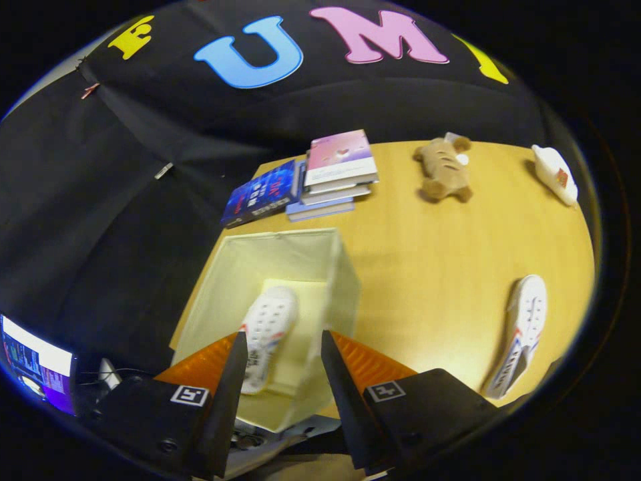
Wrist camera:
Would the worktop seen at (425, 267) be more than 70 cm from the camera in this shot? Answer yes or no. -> No
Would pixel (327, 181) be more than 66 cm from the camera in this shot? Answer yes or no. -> No
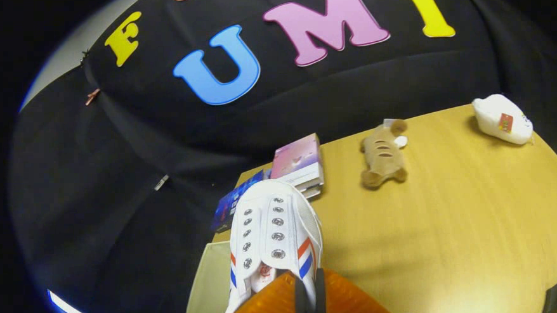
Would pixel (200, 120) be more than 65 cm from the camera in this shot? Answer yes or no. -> Yes
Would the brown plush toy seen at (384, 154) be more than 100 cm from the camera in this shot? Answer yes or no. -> No
